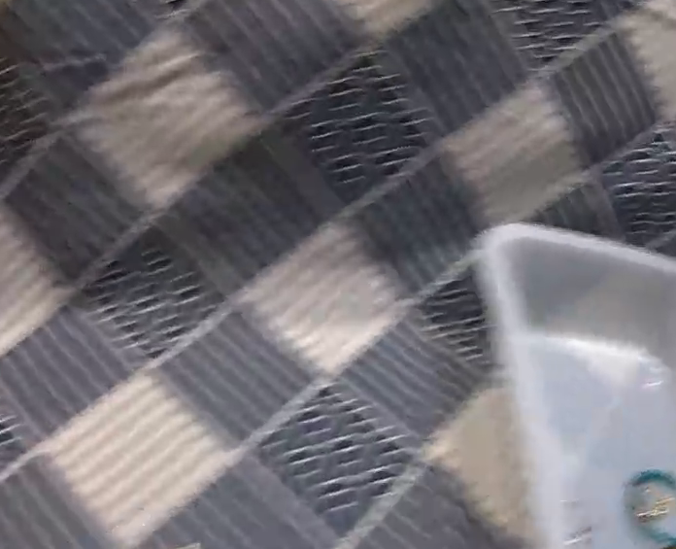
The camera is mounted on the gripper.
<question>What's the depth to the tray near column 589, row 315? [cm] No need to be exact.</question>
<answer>40 centimetres.</answer>
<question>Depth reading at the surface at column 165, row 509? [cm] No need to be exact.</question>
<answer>27 centimetres.</answer>
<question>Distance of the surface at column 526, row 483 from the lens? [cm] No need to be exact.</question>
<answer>24 centimetres.</answer>
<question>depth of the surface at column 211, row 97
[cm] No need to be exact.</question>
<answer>31 centimetres.</answer>
